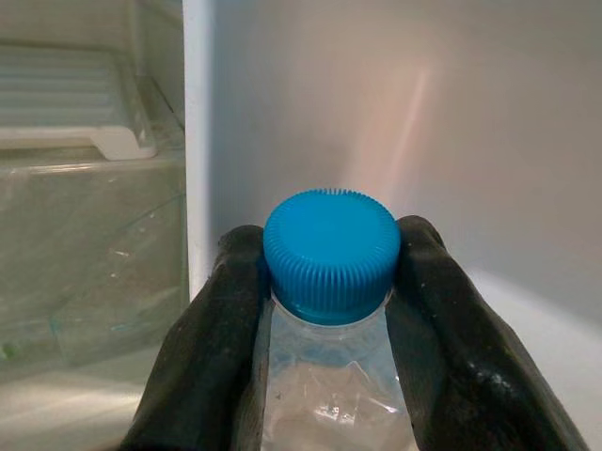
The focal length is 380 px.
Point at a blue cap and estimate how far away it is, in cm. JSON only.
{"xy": [331, 240], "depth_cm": 7.9}
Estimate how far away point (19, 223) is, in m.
0.28
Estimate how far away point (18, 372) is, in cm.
34.6
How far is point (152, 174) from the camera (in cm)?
30.0
